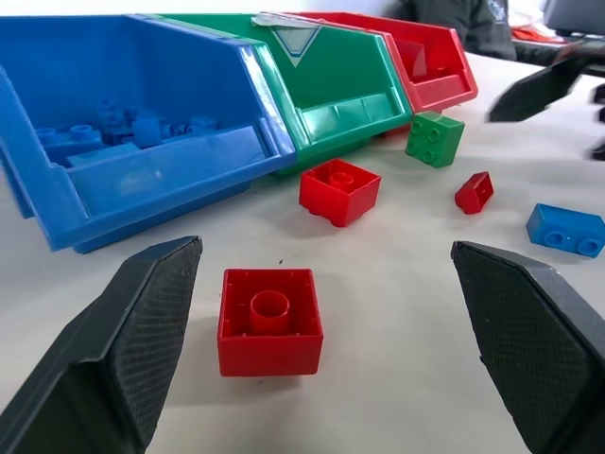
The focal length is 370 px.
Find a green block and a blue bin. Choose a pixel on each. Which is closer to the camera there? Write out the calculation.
Green block: pixel (436, 134), depth ~ 27.2 cm
Blue bin: pixel (171, 147), depth ~ 17.1 cm
Depths: 17.1 < 27.2
Answer: blue bin
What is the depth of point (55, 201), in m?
0.14
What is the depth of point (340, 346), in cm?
14.0
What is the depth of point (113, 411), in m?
0.06
